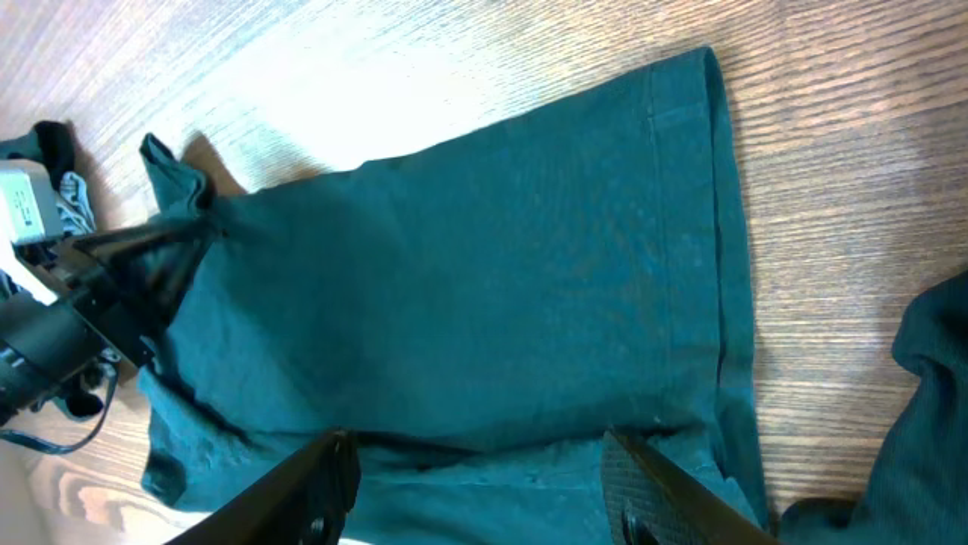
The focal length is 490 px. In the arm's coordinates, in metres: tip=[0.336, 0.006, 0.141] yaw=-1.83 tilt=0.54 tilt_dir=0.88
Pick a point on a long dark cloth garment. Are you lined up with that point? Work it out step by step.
Long dark cloth garment: at (469, 300)
Where the gripper would land: (639, 286)
Offset right in the image ≈ -0.092 m
Offset up in the image ≈ -0.020 m
Image right, in the arm's axes = (cos(yaw), sin(yaw)) = (cos(-1.83), sin(-1.83)) = (-0.256, -0.967)
Image up, in the arm's axes = (-sin(yaw), cos(yaw)) = (0.967, -0.256)
Move = offset right × image right + offset up × image up = -0.092 × (-0.256, -0.967) + (-0.020) × (0.967, -0.256) = (0.004, 0.094) m
Goal = tip + move = (0.336, 0.006) + (0.004, 0.094) = (0.340, 0.100) m
Length of the move = √(0.004² + 0.094²) = 0.094 m
Lined up (within 0.02 m)? 0.094 ≥ 0.02, so no
